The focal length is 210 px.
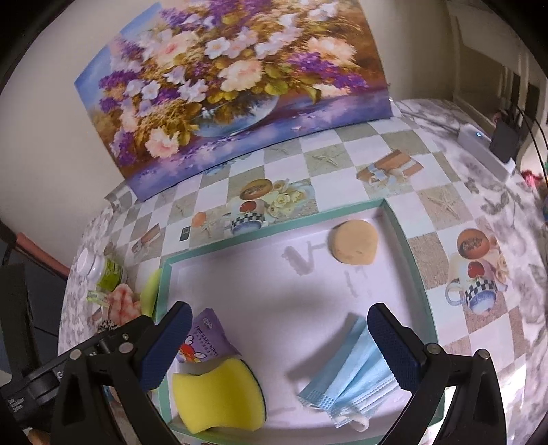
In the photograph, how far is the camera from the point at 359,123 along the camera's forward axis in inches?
12.25

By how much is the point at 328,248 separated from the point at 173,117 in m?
0.353

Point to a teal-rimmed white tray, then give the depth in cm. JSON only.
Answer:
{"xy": [399, 232], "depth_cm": 18.1}

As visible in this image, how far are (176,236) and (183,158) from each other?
0.535 feet

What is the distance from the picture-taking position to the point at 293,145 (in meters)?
0.331

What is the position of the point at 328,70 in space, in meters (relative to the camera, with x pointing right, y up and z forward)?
(0.083, 0.278, 0.250)

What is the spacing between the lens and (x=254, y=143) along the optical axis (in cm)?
34.9

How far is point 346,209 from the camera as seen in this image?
0.211 meters

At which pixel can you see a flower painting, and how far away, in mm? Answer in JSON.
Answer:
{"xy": [233, 85], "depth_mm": 274}

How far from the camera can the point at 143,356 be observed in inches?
2.26

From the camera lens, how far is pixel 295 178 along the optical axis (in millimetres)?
290

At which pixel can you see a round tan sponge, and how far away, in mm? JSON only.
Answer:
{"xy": [355, 246], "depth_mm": 198}

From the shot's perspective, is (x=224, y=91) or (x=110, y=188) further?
(x=110, y=188)

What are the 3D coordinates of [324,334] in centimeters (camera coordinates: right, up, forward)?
(4.4, -8.8, 18.2)

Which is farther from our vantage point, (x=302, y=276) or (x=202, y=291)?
(x=202, y=291)

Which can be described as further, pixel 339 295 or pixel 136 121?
pixel 136 121

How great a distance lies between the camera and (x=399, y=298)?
0.565 ft

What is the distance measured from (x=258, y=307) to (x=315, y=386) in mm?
106

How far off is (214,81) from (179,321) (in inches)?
14.15

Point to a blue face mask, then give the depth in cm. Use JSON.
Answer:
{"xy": [349, 373], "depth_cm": 13.0}

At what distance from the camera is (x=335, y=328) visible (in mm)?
181
